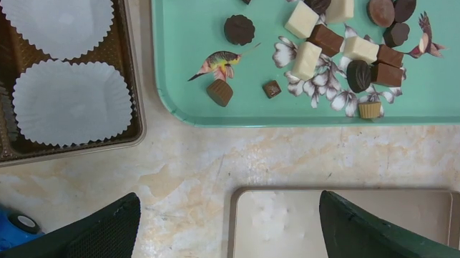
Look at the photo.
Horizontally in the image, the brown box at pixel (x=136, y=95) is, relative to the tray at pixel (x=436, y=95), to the left.
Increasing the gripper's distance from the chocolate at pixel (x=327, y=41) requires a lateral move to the left.
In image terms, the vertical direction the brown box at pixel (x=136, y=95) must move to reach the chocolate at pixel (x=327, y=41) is up.
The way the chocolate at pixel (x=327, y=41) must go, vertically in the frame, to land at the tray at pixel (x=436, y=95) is down.
